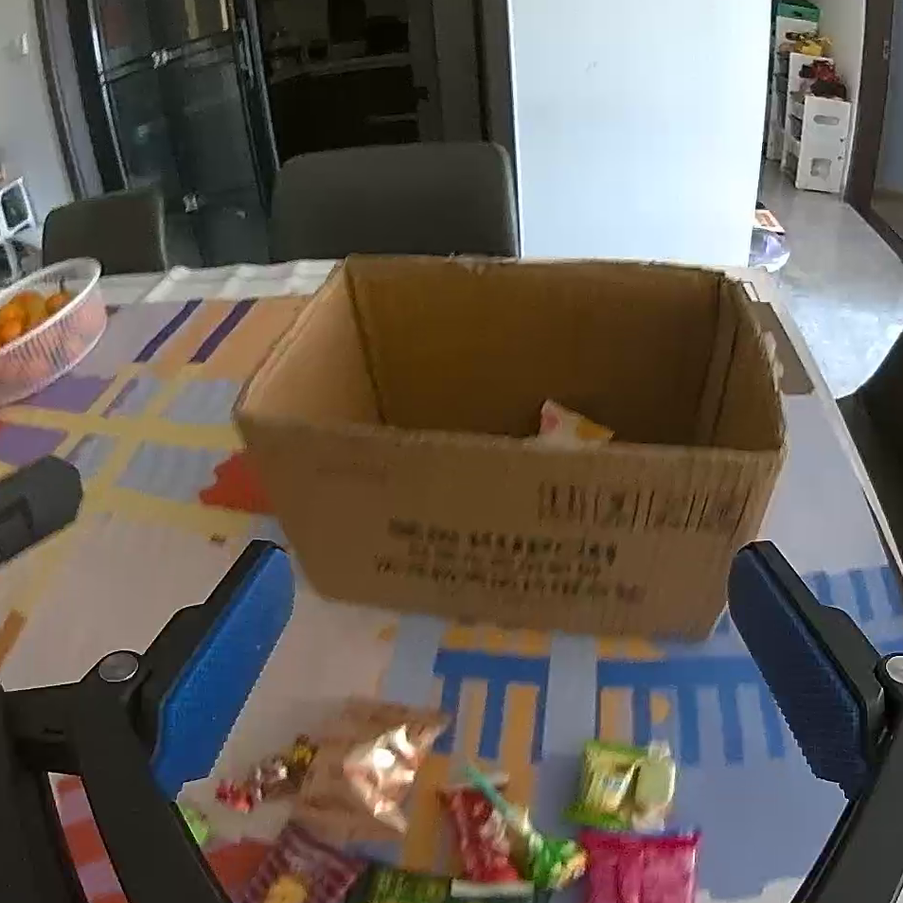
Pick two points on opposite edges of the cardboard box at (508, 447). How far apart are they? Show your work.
Physical span ~ 20.0 cm
Opposite edges: (501, 622), (517, 263)
Span in pixels = sqrt((517 - 501)**2 + (622 - 263)**2) = 359 px
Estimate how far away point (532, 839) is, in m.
0.19
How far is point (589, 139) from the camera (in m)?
1.30
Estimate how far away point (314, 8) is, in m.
3.04
